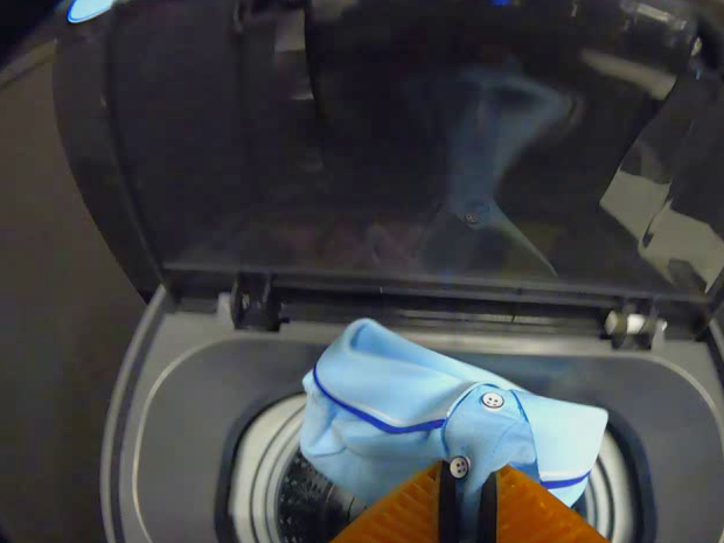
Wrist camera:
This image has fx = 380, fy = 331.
the grey top-loading washing machine seen at x=185, y=425 z distance from camera	21.3 centimetres
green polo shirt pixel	not in this picture
